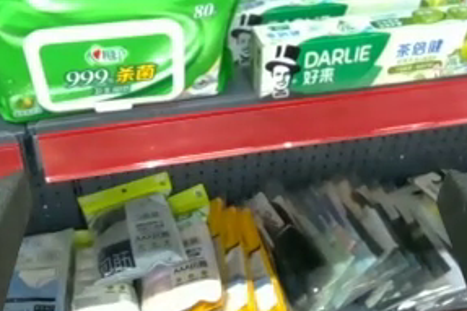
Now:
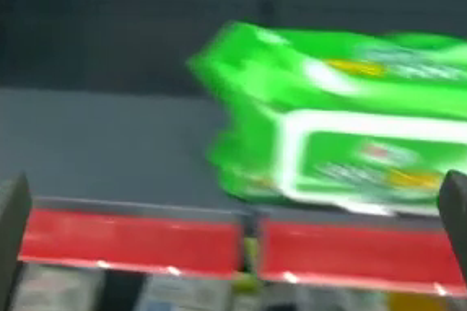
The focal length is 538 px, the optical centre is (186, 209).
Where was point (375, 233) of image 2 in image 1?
[123, 123]
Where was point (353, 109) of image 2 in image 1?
[73, 23]
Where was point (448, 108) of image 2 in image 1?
[139, 10]
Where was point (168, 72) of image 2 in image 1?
out of view
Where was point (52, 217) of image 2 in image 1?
out of view
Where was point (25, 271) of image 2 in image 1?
out of view
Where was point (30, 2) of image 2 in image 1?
out of view
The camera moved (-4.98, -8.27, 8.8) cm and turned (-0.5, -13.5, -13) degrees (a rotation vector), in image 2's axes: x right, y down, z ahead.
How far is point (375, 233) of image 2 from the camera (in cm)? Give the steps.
Match in image 1: (123, 123)
Lens distortion: small
Without the rotation = (123, 123) rotated by (0.5, 13.5, 13) degrees = (271, 120)
Shift in y = 120 - 233 = -113 px
Pixels from centre = 120 - 209 = -89 px
Depth = (focal length · move down - pixels from centre · move ahead) / shift = (538 · (-8.27) - (-89) · 8.8) / (-113) = (-4449.26 - (-783.2)) / (-113) = -3666.06 / (-113) = 32.4 cm
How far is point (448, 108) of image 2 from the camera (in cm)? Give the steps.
Match in image 1: (139, 10)
Lens distortion: small
Without the rotation = (139, 10) rotated by (0.5, 13.5, 13) degrees = (313, 10)
Shift in x = 313 - 448 = -135 px
Pixels from centre = 313 - 186 = 127 px
Depth = (focal length · move right - pixels from centre · move ahead) / shift = (538 · (-4.98) - 127 · 8.8) / (-135) = (-2679.24 - 1117.6) / (-135) = -3796.84 / (-135) = 28.1 cm
